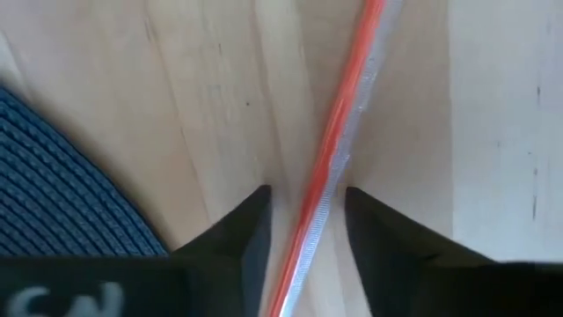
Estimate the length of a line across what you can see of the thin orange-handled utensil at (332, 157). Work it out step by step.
Actual size ≈ 1.1 cm
Opposite edges: (318, 152), (346, 162)
Size in pixels = √((346 - 318)² + (162 - 152)²) = 30 px
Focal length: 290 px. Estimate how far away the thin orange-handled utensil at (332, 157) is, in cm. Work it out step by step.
Depth = focal length · actual size / size in pixels = 290 · 1.1 / 30 = 10.6 cm
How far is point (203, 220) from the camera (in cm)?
11.0
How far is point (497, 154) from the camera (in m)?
0.107
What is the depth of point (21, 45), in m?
0.089
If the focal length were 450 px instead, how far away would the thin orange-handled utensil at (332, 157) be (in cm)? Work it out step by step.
Depth = focal length · actual size / size in pixels = 450 · 1.1 / 30 = 16.5 cm
